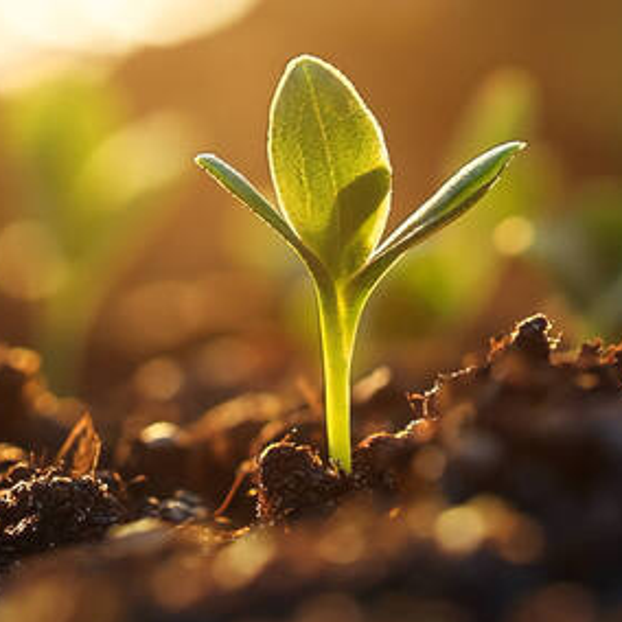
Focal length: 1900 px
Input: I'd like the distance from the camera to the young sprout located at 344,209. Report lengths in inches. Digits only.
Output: 9.1
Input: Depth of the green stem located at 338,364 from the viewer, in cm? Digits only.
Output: 23.6
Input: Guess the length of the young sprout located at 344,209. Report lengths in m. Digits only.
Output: 0.049
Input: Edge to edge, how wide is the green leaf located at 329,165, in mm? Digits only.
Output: 14
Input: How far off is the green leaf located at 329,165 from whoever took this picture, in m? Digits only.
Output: 0.230
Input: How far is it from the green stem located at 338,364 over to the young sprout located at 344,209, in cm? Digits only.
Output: 2.0
